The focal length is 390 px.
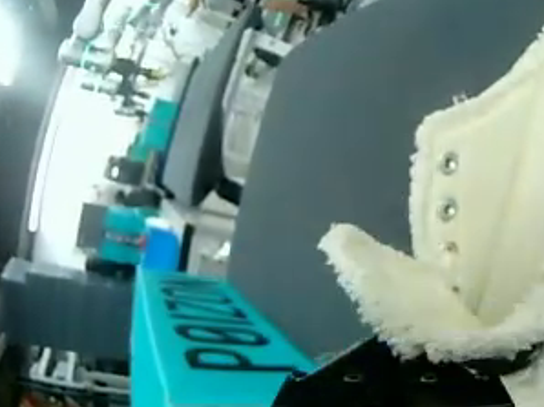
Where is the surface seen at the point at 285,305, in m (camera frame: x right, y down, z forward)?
(0.012, 0.117, 0.437)

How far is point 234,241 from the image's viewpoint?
655 mm

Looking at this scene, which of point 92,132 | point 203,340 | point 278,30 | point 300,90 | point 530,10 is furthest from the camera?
point 92,132

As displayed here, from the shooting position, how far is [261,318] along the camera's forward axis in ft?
1.559

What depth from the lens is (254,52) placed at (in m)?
1.278

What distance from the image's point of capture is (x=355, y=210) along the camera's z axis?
1.144 ft

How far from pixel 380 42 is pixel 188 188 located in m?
0.985

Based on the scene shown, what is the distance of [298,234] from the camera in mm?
444

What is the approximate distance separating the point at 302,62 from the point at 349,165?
0.889 feet

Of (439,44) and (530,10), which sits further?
(439,44)

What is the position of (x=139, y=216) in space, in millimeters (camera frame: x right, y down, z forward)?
(-609, 56, 1686)

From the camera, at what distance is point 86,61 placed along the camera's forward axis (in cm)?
125.8

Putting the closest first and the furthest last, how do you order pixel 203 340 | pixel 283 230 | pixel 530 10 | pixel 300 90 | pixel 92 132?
pixel 530 10
pixel 203 340
pixel 283 230
pixel 300 90
pixel 92 132

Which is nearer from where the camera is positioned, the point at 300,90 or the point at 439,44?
the point at 439,44

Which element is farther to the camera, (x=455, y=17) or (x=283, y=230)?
(x=283, y=230)

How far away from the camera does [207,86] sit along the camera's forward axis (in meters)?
1.486

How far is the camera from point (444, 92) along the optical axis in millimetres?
271

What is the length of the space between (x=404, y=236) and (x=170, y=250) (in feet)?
4.011

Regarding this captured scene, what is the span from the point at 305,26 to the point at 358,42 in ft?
8.715

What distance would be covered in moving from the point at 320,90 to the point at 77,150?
15.238ft

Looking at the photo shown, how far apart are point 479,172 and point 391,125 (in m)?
0.192

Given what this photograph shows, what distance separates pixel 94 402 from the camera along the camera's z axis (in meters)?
3.220

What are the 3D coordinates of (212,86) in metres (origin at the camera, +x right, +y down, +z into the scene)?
(-0.228, -0.407, 1.334)
